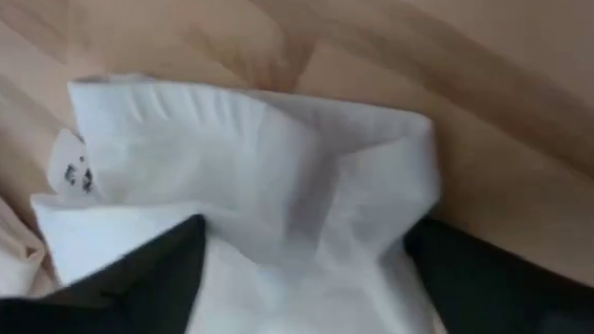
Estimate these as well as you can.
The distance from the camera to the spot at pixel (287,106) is 0.100 m.
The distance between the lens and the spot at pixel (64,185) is 0.160 m.
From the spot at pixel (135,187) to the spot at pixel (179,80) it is 0.045 m.
